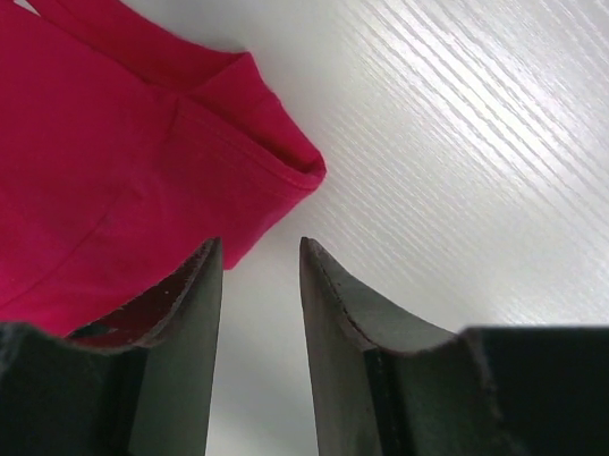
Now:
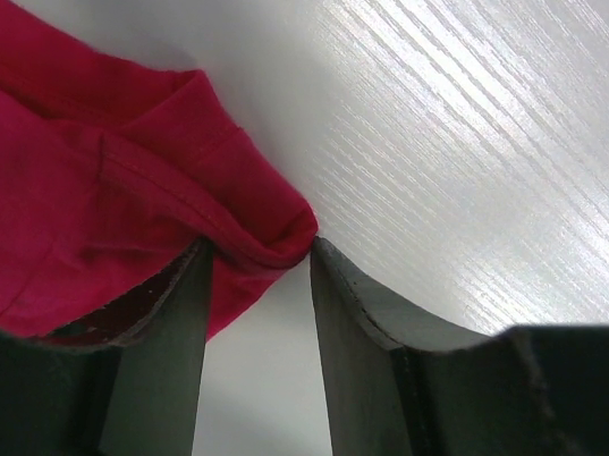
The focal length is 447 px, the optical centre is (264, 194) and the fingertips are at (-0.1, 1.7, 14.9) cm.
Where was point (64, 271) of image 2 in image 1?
[137, 198]
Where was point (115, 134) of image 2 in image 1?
[185, 97]
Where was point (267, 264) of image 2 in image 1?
[294, 185]
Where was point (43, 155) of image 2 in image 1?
[134, 112]
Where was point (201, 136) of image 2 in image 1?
[246, 99]
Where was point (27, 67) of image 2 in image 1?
[130, 48]
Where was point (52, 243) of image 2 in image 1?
[131, 174]
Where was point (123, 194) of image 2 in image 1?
[188, 142]
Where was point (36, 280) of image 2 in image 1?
[118, 204]
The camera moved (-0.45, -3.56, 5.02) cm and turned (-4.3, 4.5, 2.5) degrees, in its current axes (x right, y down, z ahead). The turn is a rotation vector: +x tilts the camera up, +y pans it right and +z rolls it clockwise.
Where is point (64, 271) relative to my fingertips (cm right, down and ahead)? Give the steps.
Same point in image 1: (137, 198)
Lens distortion: small
With the camera's turn undone = (137, 198) rotated by (4.3, -4.5, -2.5) degrees = (97, 171)
Shift in y = 171 - 271 = -100 px
Pixels from centre = 171 - 194 = -23 px
Depth = (focal length × move down - pixels from centre × move ahead) / shift = (447 × (-3.56) - (-23) × 5.02) / (-100) = (-1591.32 - (-115.46)) / (-100) = -1475.86 / (-100) = 14.8 cm
Right of the camera = (x - centre x) × depth / focal length = (64 - 264) × 14.8 / 447 = -6.6 cm
Down from the camera = (y - centre y) × depth / focal length = (271 - 194) × 14.8 / 447 = 2.5 cm
From the fingertips = (right, down, depth) - fingertips = (-6.6, 2.5, 14.8) - (-0.1, 1.7, 14.9) = (-6.5, 0.8, -0.1) cm
Would closing now pinch that exact spot? no
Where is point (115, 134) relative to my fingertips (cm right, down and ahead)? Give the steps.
Same point in image 1: (185, 97)
Lens distortion: small
With the camera's turn undone = (185, 97) rotated by (4.3, -4.5, -2.5) degrees = (141, 64)
Shift in y = 64 - 134 = -70 px
Pixels from centre = 64 - 194 = -130 px
Depth = (focal length × move down - pixels from centre × move ahead) / shift = (447 × (-3.56) - (-130) × 5.02) / (-70) = (-1591.32 - (-652.6)) / (-70) = -938.72 / (-70) = 13.4 cm
Right of the camera = (x - centre x) × depth / focal length = (115 - 264) × 13.4 / 447 = -4.5 cm
Down from the camera = (y - centre y) × depth / focal length = (134 - 194) × 13.4 / 447 = -1.8 cm
From the fingertips = (right, down, depth) - fingertips = (-4.5, -1.8, 13.4) - (-0.1, 1.7, 14.9) = (-4.4, -3.5, -1.5) cm
Would closing now pinch that exact spot? no
